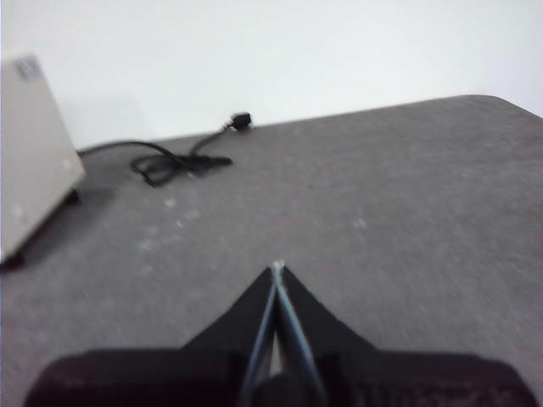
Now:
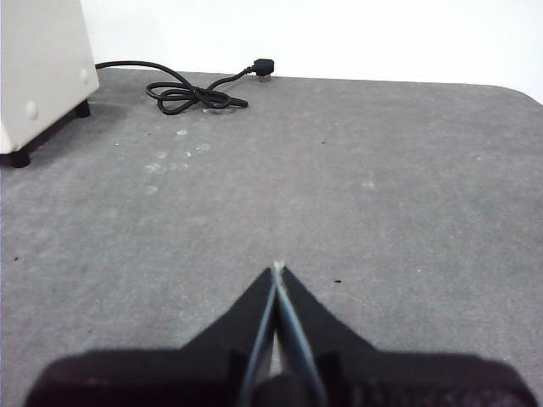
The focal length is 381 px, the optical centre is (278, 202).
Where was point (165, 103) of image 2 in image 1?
[149, 176]
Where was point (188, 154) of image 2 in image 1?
[179, 224]
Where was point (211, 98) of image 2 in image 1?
[194, 162]
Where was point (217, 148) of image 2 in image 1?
[206, 213]
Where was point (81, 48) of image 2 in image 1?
[61, 142]
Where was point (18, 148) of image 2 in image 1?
[13, 255]
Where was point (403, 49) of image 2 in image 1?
[370, 79]
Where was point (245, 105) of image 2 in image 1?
[228, 162]
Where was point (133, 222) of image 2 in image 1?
[132, 309]
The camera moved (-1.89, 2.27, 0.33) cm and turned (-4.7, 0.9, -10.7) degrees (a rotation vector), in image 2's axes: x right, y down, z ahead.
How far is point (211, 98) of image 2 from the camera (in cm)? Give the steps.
Same point in image 1: (194, 162)
Lens distortion: small
With the camera's turn undone = (194, 162) rotated by (4.7, -0.9, 10.7) degrees = (199, 114)
Shift in y = 114 - 98 = 16 px
Pixels from centre = 114 - 202 = -88 px
Depth = (focal length * move down - pixels from centre * move ahead) / shift = (381 * 2.27 - (-88) * 0.33) / 16 = (864.87 - (-29.04)) / 16 = 893.91 / 16 = 55.9 cm
